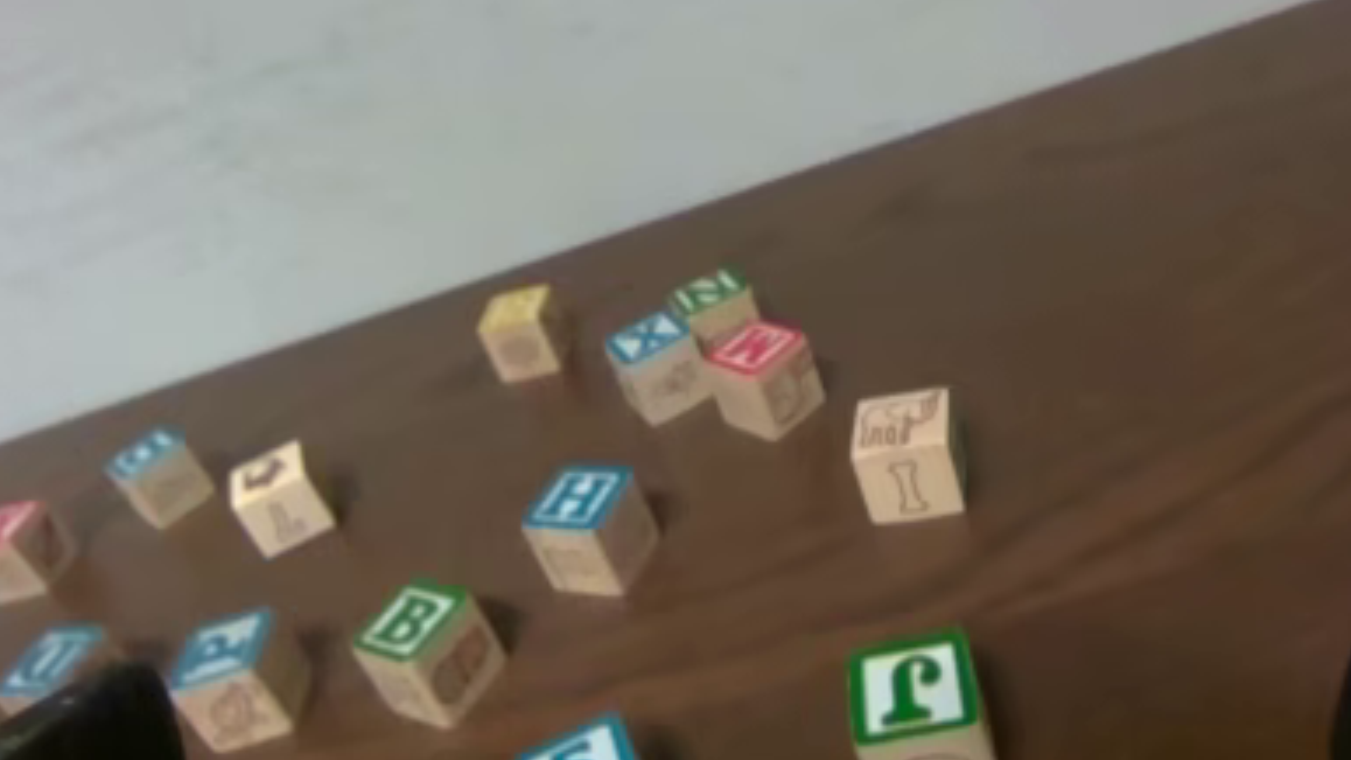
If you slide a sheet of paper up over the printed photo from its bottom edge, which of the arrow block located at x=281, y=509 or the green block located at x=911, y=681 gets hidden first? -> the green block
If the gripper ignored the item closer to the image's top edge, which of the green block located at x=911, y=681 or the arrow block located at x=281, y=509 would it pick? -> the green block
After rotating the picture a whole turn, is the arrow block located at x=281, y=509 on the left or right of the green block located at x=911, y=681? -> left
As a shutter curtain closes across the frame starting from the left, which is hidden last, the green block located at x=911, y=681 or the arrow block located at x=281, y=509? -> the green block
